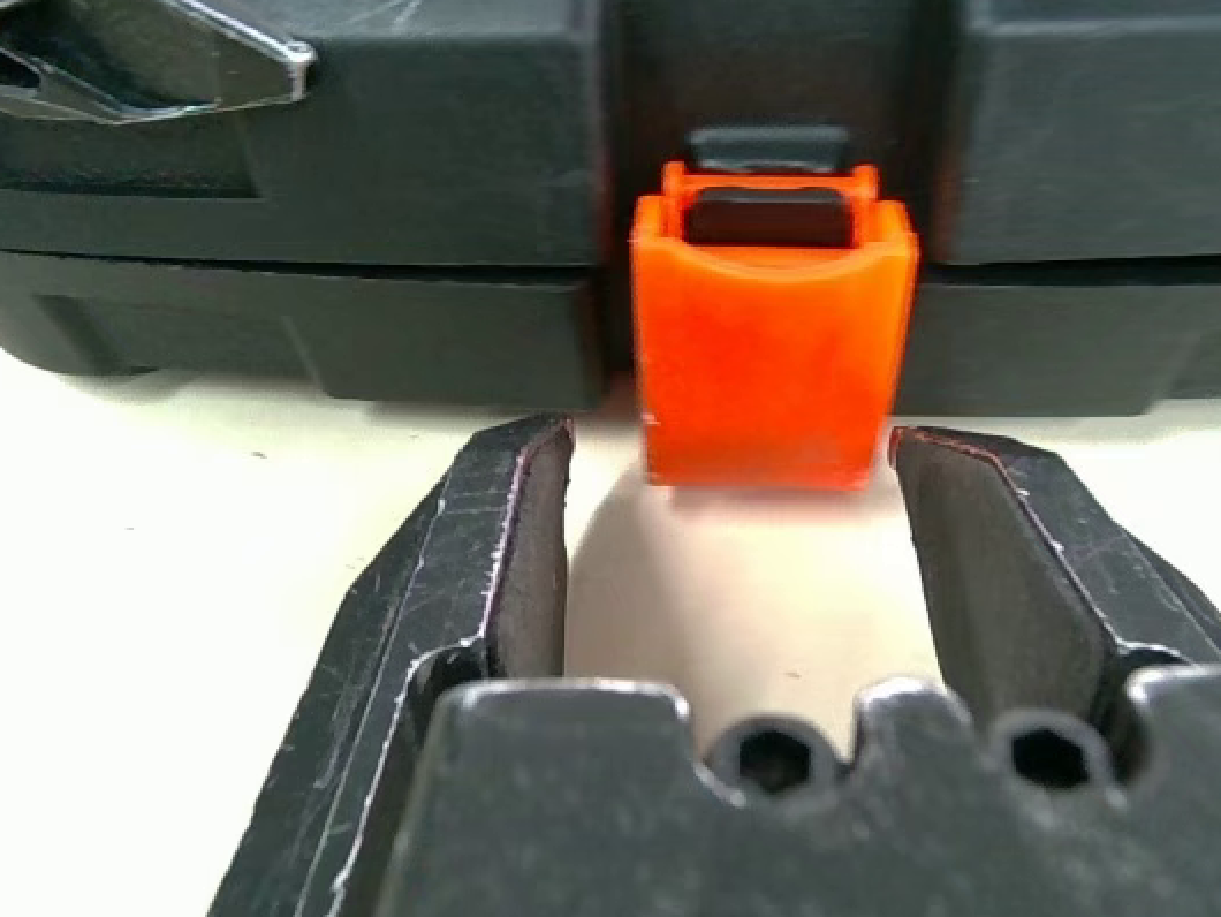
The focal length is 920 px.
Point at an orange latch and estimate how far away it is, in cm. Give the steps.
Pixel: (766, 346)
Edge pixels: (632, 323), (908, 330)
Span in pixels = √((908 − 632)² + (330 − 323)²) = 276 px
Real span ≈ 2.9 cm
Depth = focal length × real span / span in pixels = 920 × 2.9 / 276 = 9.7 cm
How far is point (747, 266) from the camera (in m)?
0.09
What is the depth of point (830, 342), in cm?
9.4
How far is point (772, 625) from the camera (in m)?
0.11
